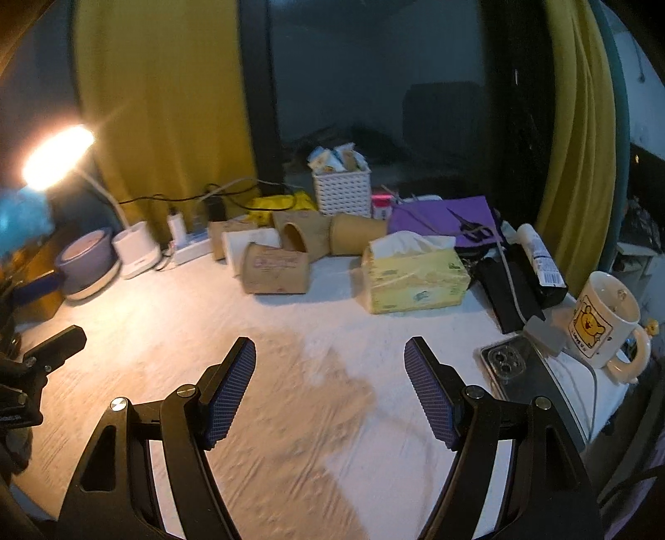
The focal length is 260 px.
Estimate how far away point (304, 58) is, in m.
0.419
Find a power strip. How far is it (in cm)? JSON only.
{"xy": [189, 246], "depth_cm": 43.7}
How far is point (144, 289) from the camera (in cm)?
37.4
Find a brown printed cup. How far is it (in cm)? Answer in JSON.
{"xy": [276, 273], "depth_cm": 31.1}
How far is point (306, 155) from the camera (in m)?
0.555
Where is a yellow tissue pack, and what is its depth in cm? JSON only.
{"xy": [413, 272], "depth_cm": 27.6}
